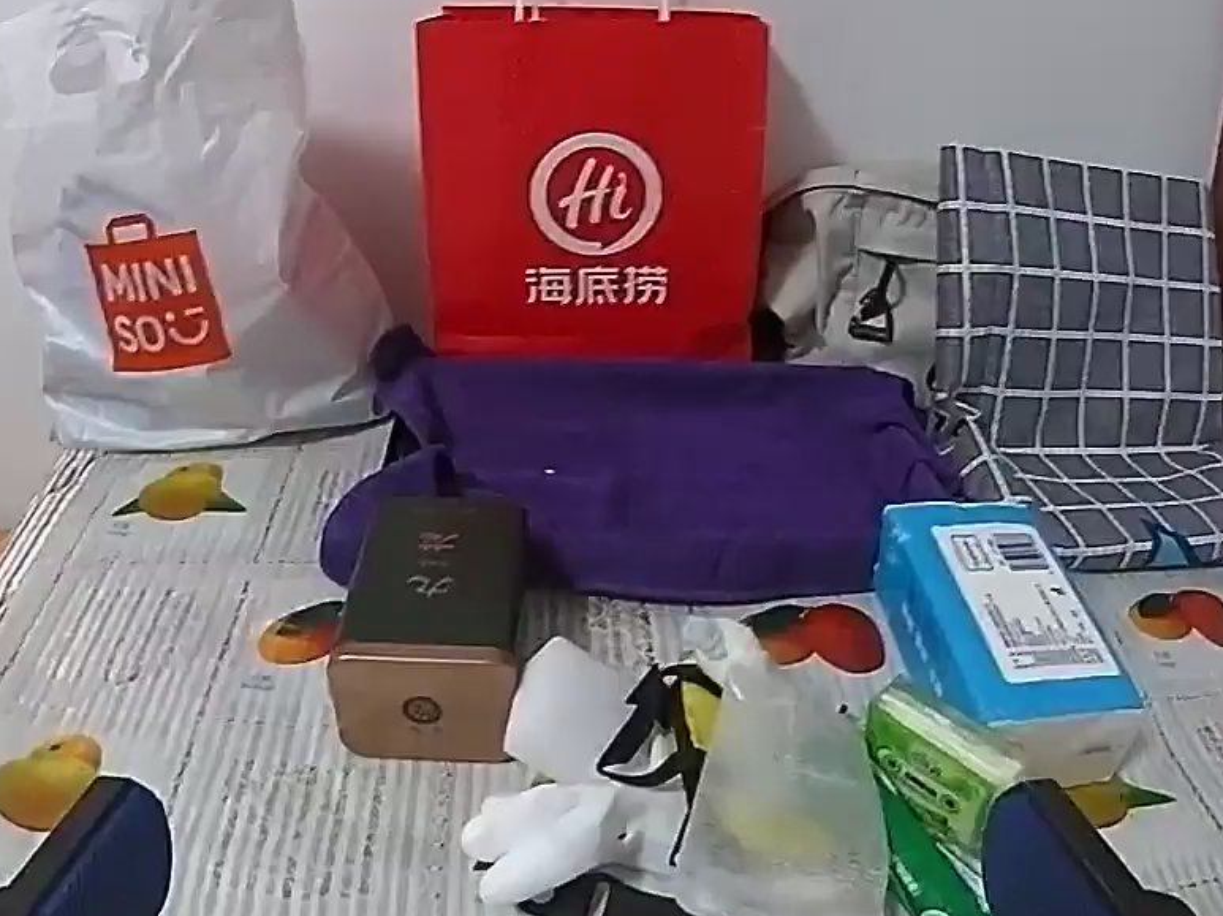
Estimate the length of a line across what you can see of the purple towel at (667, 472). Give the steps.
Physical span ≈ 33.6 cm
Endpoints: (397, 458), (956, 488)
Span in pixels = √((956 - 397)² + (488 - 458)²) = 560 px
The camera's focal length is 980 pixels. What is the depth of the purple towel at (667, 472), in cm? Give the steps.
Depth = focal length · physical span / span in pixels = 980 · 33.6 / 560 = 58.8 cm
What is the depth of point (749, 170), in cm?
61.7
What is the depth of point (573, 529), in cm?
51.6
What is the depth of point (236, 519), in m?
0.578
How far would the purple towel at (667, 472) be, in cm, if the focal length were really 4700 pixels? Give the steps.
Depth = focal length · physical span / span in pixels = 4700 · 33.6 / 560 = 282.0 cm
